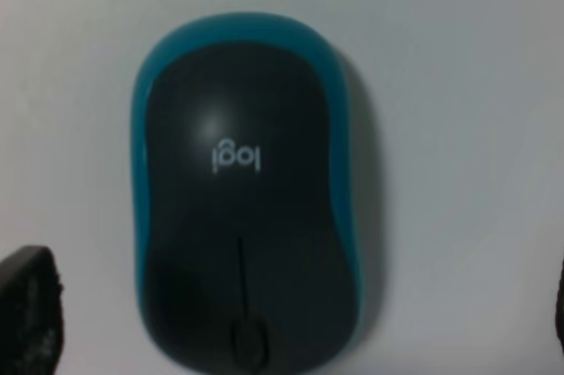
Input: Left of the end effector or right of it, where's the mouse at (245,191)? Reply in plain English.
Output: The lateral correction needed for the mouse at (245,191) is to the left.
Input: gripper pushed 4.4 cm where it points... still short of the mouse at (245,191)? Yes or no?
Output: No
